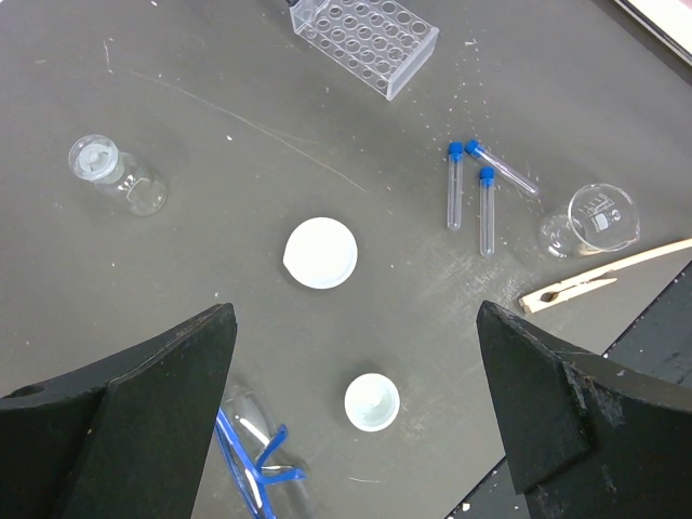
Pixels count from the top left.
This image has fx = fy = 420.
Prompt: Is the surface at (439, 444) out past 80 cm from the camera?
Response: no

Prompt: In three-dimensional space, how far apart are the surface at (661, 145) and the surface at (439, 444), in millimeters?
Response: Around 372 mm.

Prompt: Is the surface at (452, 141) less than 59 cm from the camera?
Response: yes

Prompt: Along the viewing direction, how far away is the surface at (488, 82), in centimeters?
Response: Approximately 44 cm.

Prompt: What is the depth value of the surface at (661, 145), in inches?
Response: About 17 in from the camera.

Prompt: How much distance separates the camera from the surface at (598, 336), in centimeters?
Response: It's about 39 cm away.

